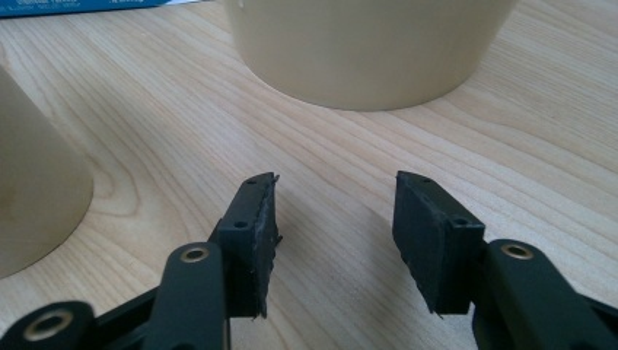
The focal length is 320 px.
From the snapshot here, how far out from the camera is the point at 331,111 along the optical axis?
14.2cm

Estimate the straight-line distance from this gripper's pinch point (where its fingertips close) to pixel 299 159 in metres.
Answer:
0.02

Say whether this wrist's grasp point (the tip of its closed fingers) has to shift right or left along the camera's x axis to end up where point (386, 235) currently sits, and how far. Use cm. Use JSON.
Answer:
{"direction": "right", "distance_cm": 1.9}

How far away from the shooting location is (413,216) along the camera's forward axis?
0.08m

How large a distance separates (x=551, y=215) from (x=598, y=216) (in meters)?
0.02

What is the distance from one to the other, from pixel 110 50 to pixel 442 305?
0.626 feet

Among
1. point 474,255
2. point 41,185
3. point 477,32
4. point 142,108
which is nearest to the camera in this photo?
point 474,255

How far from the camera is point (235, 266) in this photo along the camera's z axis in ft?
0.22

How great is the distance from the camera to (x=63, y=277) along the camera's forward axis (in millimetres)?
104

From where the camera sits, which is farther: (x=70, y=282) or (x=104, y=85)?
(x=104, y=85)

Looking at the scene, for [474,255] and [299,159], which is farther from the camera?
[299,159]

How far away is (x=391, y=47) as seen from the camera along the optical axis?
0.11 metres

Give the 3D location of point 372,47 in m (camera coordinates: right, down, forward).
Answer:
(0.023, -0.046, 0.113)

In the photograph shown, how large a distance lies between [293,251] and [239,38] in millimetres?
101

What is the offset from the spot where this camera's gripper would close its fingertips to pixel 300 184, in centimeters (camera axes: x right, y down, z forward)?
(-1.2, -0.3, 1.0)

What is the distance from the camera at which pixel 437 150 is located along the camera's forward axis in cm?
13.0

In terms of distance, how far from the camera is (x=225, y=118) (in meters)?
0.14

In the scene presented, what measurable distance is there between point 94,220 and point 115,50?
10.0 centimetres

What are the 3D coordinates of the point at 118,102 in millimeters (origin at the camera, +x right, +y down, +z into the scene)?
(-88, -33, 146)

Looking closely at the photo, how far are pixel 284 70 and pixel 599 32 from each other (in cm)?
17.4

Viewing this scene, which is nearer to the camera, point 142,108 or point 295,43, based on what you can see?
point 295,43

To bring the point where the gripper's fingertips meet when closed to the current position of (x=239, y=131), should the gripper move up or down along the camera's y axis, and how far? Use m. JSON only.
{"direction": "up", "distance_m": 0.025}

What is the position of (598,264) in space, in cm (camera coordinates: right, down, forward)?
(9.6, 3.0, 10.5)

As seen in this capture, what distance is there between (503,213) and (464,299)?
6.0 cm

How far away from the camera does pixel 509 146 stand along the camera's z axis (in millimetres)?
131

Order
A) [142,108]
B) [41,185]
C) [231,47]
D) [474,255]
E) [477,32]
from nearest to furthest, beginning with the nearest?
[474,255], [41,185], [477,32], [142,108], [231,47]

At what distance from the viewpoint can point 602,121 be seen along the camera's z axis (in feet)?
0.45
